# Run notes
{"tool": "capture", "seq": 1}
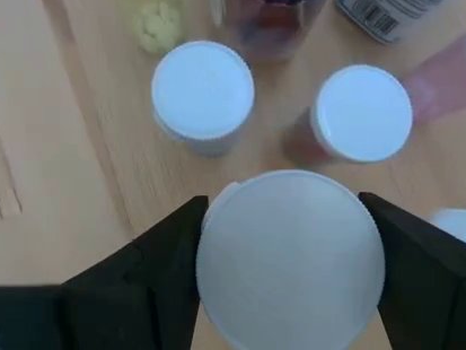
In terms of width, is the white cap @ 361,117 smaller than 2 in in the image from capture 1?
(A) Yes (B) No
(A)
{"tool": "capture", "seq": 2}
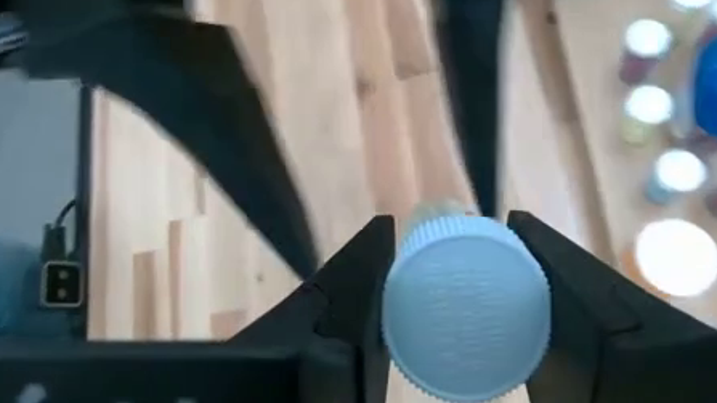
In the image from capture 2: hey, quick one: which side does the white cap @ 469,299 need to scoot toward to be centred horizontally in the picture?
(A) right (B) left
(B)
